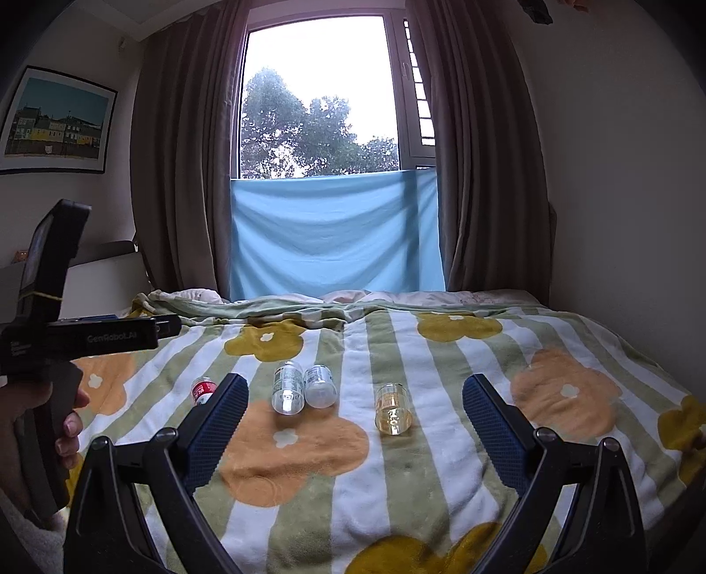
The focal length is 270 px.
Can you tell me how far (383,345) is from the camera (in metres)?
0.680

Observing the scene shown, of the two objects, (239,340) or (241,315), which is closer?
(239,340)

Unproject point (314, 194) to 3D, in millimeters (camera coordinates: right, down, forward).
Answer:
(-182, -522, 1239)

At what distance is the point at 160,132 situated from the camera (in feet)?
3.030

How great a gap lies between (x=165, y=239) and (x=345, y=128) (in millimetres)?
1077

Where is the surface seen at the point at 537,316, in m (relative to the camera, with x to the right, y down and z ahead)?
(0.545, 0.045, 0.663)

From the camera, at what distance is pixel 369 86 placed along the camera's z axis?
1.104 m

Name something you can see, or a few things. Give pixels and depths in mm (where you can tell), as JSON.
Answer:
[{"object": "yellow-tinted cup", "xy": [392, 409], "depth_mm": 413}, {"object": "blue cloth", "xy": [336, 234], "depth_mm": 1286}, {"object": "wall", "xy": [617, 198]}]

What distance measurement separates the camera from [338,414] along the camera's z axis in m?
0.462

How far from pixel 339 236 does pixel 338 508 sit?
3.862 feet

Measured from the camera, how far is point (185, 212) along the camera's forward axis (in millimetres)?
1020

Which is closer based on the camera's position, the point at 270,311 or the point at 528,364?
the point at 528,364

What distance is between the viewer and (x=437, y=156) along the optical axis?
3.478 ft

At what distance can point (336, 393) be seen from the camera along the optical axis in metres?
0.496

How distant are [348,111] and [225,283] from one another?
1089mm

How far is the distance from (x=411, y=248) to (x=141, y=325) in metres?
1.294

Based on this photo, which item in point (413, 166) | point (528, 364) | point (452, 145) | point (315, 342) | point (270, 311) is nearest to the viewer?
point (528, 364)

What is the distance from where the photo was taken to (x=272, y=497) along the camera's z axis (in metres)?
0.288
